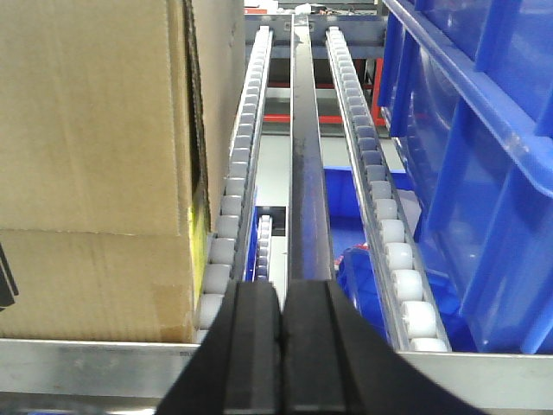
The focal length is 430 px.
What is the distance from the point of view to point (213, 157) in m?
0.294

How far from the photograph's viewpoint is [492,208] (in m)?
0.310

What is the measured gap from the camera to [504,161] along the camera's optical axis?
28.9 centimetres

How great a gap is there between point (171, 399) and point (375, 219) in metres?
0.396

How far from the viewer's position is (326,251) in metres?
0.377

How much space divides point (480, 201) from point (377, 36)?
0.798 meters

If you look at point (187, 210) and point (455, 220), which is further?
point (455, 220)

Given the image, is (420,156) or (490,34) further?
(420,156)

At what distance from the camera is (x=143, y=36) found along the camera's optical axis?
0.188 metres

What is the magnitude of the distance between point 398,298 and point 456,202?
0.098 m

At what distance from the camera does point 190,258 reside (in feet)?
0.876

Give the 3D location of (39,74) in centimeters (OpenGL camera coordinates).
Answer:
(-10.6, 5.3, -19.4)

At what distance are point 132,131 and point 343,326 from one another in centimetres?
15.9

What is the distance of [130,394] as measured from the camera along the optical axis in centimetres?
31.0

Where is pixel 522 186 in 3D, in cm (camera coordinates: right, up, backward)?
(14.7, 0.4, -25.8)

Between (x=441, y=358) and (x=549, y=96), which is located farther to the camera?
(x=441, y=358)

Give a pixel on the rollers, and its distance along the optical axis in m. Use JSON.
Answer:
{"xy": [232, 207], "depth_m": 0.440}

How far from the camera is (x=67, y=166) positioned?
0.218 meters
